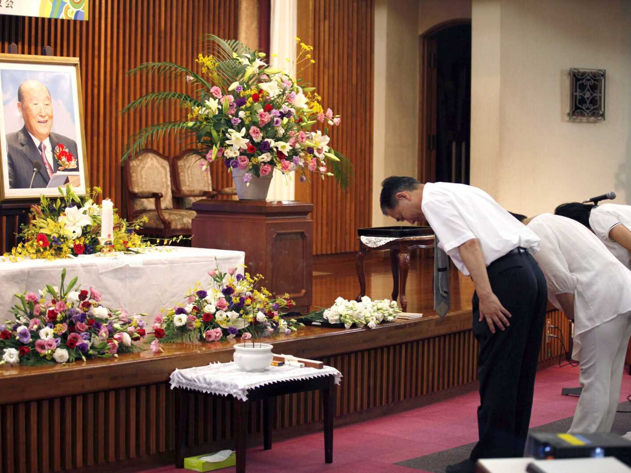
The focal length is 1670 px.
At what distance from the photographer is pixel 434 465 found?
7349mm

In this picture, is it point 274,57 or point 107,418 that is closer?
point 107,418

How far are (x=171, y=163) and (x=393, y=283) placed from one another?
9.71 ft

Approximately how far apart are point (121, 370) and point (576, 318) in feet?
6.28

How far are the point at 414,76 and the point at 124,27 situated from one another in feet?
15.8

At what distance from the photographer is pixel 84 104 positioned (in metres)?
14.6

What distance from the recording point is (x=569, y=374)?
11.8 meters

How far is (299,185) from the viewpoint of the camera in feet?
55.1

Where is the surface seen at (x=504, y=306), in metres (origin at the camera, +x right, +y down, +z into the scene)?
(0.73, 0.27, 6.44)

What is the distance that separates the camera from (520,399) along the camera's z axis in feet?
22.4

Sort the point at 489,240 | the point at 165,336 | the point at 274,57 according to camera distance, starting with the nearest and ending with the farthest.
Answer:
the point at 489,240, the point at 165,336, the point at 274,57

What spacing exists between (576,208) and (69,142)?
4496 mm

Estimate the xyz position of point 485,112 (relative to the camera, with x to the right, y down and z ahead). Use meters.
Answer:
(1.75, -1.28, 17.25)

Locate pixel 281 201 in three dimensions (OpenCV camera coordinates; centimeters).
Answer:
(-20, -20, 988)

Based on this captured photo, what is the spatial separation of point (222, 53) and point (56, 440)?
326 inches

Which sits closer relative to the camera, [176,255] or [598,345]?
[598,345]

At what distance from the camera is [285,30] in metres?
14.3

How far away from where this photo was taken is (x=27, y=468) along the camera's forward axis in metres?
6.61

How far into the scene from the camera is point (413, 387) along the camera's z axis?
32.1ft

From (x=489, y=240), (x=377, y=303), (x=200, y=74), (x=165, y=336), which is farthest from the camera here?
(x=200, y=74)

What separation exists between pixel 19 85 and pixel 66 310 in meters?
4.02

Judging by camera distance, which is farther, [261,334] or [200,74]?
[200,74]

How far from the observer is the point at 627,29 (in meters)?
18.1
